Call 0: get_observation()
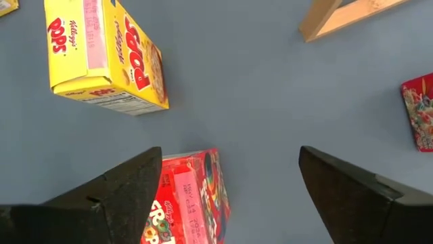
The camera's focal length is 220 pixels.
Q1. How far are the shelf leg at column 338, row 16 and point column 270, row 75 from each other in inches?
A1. Measured point to point, the shelf leg at column 338, row 16 and point column 270, row 75 are 3.7 in apart.

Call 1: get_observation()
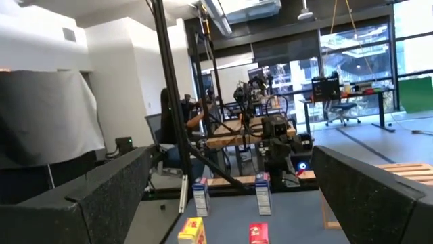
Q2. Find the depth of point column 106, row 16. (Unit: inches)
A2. Looking through the camera, point column 106, row 16 is about 140.2 in away.

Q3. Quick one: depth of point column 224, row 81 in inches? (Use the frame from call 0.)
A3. The z-distance from the camera to point column 224, row 81 is 9.8 in.

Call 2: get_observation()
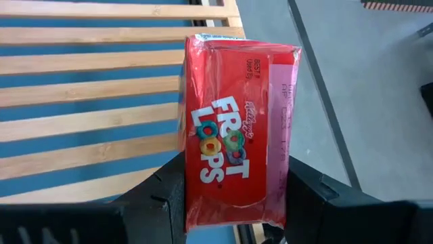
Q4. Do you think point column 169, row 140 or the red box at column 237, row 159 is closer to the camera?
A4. Comparing point column 169, row 140 with the red box at column 237, row 159, the nearer to the camera is the red box at column 237, row 159.

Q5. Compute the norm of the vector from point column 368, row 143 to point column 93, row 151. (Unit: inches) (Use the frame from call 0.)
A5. A straight line from point column 368, row 143 to point column 93, row 151 would be 12.0 in long.

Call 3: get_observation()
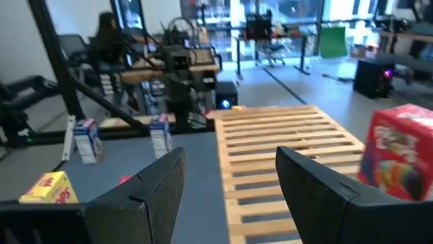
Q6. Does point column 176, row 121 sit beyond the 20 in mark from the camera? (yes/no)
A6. yes

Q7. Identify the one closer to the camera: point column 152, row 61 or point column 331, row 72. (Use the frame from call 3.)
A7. Of point column 152, row 61 and point column 331, row 72, the camera is closer to point column 152, row 61.

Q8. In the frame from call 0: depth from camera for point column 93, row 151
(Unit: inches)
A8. Point column 93, row 151 sits 10.1 in from the camera.

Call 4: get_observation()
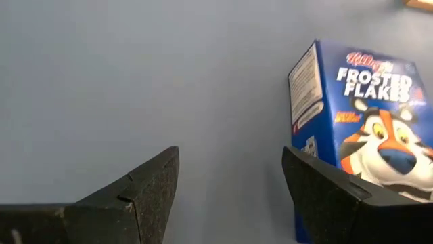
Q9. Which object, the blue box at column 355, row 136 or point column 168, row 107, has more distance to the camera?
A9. Seen from the camera, of the blue box at column 355, row 136 and point column 168, row 107 the further one is point column 168, row 107.

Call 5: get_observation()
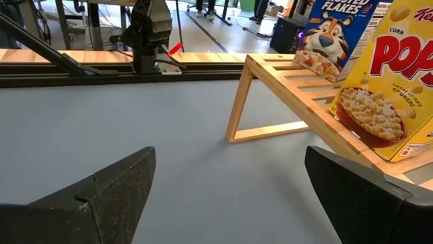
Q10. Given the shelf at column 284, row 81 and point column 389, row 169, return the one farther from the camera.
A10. Of the shelf at column 284, row 81 and point column 389, row 169, the one sitting further away is the shelf at column 284, row 81.

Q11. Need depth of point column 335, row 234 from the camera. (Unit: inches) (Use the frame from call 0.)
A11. The photo places point column 335, row 234 at a depth of 3.2 in.

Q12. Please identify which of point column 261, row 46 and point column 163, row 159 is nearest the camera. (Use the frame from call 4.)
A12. Comparing point column 261, row 46 with point column 163, row 159, the nearer to the camera is point column 163, row 159.

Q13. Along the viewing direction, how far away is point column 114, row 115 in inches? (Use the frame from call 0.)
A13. Point column 114, row 115 lies at roughly 10.2 in from the camera.

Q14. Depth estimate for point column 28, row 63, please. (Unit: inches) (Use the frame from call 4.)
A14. The depth of point column 28, row 63 is 5.2 in.

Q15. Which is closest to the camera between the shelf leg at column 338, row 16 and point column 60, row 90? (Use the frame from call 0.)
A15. Of the shelf leg at column 338, row 16 and point column 60, row 90, the lower depth value goes to point column 60, row 90.

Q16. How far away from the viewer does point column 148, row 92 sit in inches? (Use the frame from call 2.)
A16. Point column 148, row 92 lies at roughly 7.8 in from the camera.

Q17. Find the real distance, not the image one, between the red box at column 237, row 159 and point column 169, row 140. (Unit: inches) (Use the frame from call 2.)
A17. A string stretched from the red box at column 237, row 159 to point column 169, row 140 would measure 5.0 in.

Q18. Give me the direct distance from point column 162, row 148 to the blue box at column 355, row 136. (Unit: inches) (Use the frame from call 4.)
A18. The distance of point column 162, row 148 from the blue box at column 355, row 136 is about 4.0 in.

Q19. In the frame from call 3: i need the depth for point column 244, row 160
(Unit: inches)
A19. The distance from the camera to point column 244, row 160 is 15.3 in.

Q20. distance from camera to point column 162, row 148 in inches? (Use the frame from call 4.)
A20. The camera sees point column 162, row 148 at a depth of 5.1 in.

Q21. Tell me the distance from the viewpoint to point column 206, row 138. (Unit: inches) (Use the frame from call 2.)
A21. The depth of point column 206, row 138 is 2.9 in.

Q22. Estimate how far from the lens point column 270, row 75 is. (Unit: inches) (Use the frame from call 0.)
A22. The distance from the camera to point column 270, row 75 is 9.6 in.

